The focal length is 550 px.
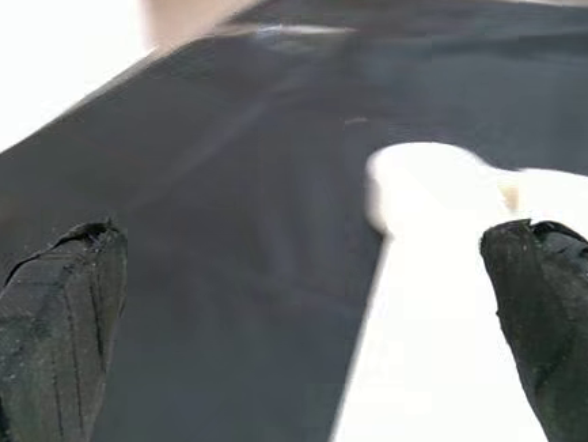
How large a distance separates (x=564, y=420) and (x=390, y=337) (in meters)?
0.166

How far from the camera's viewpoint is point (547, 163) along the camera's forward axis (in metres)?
0.359

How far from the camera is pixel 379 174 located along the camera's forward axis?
12.08 inches

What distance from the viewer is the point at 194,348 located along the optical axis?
245 mm

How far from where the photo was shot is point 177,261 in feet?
0.943

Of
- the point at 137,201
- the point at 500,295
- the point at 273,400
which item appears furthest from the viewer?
the point at 137,201

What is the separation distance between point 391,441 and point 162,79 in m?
0.362

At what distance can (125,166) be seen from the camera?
359mm

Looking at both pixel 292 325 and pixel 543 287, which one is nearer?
pixel 543 287

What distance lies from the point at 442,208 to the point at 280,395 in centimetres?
12.0

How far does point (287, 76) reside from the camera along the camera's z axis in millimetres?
470

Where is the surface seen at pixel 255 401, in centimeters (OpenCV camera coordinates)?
(-1.6, 7.3, 22.6)

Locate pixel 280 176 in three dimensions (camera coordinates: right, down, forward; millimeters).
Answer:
(-9, -29, 351)

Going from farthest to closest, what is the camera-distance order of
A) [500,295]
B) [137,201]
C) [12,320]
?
[137,201]
[500,295]
[12,320]

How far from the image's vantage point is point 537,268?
0.087 m

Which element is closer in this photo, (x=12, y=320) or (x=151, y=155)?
(x=12, y=320)

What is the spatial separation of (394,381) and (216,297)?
0.093 metres

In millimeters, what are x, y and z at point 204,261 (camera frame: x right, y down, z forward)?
(-47, 21, 288)

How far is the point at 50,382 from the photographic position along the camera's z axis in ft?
0.227

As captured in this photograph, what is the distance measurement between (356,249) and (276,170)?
8.9cm

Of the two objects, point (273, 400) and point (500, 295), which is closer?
point (500, 295)

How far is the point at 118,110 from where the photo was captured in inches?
16.58

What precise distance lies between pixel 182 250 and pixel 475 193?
0.509 ft
